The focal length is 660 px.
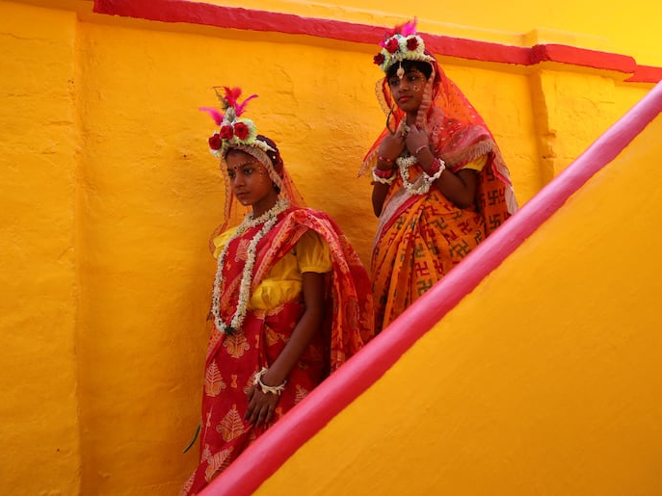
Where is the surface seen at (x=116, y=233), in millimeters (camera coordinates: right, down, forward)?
(-965, -65, 2941)

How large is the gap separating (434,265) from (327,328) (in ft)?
1.78

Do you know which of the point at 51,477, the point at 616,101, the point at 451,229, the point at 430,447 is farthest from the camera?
the point at 616,101

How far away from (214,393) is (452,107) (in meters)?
1.69

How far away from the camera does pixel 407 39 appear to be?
9.97 feet

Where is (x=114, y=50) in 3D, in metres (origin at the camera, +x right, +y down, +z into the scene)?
(-1.03, -0.94, 3.11)

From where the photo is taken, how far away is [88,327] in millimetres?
2795

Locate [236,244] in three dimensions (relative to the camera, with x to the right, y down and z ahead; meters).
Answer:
(-0.42, -0.02, 2.89)

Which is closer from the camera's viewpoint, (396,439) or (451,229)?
(396,439)

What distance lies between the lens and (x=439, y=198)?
2.99 m

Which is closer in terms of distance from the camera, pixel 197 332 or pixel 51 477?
pixel 51 477

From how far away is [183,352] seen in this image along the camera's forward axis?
118 inches

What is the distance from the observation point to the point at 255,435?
8.31 feet

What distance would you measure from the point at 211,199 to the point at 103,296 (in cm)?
69

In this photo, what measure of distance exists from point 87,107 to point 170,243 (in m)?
0.73

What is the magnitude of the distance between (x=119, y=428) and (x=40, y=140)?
4.12 feet

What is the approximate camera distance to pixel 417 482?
1.28 meters

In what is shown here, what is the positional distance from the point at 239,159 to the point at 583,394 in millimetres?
1922

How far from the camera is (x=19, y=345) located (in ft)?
8.27

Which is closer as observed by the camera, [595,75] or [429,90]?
[429,90]

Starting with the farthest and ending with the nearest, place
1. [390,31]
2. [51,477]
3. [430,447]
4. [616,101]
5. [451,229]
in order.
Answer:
1. [616,101]
2. [390,31]
3. [451,229]
4. [51,477]
5. [430,447]

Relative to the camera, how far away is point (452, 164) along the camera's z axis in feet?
9.82

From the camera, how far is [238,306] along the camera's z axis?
2702mm
